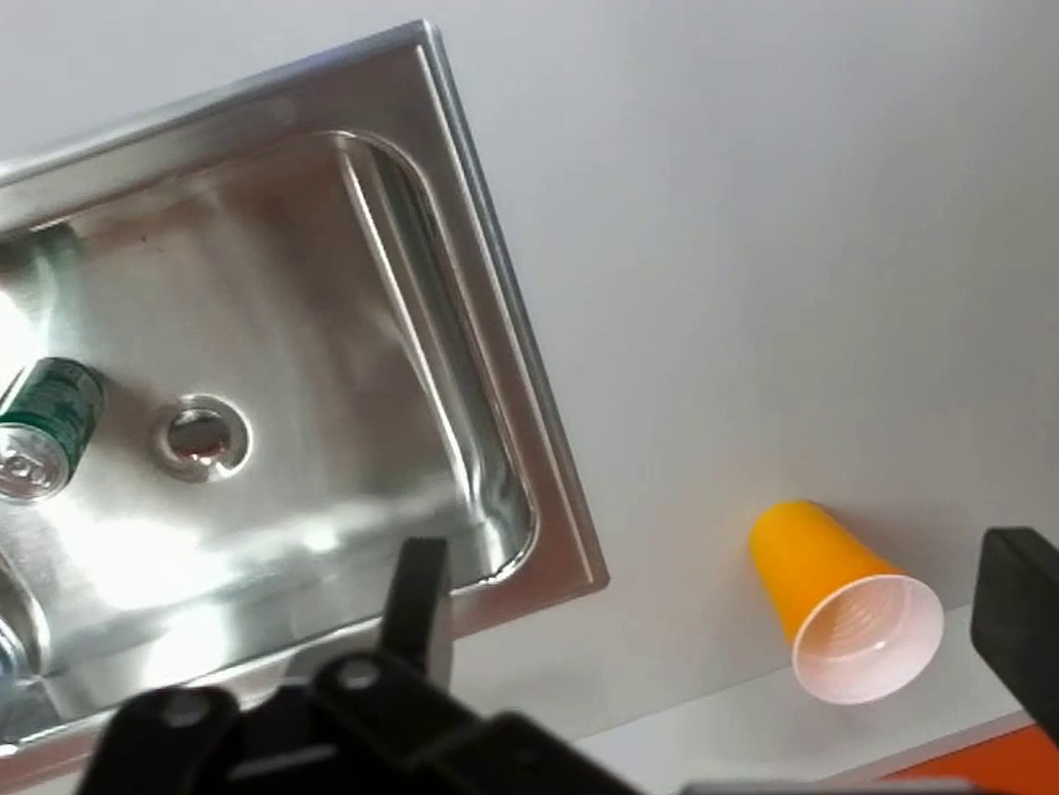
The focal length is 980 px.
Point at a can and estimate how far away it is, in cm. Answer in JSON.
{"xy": [52, 405], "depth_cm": 58.8}
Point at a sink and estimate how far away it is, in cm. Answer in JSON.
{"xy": [493, 311], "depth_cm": 56.7}
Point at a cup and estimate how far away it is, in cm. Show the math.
Position in the image: (815, 567)
Edges: (750, 551), (917, 675)
Size in pixels = √((917 − 750)² + (675 − 551)²) = 208 px
Physical size ≈ 12.7 cm
Distance from the camera = focal length × physical size ÷ size in pixels = 980 × 12.7 ÷ 208 = 59.8 cm
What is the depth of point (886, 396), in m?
0.638
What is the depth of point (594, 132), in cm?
53.1
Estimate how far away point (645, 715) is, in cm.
73.8
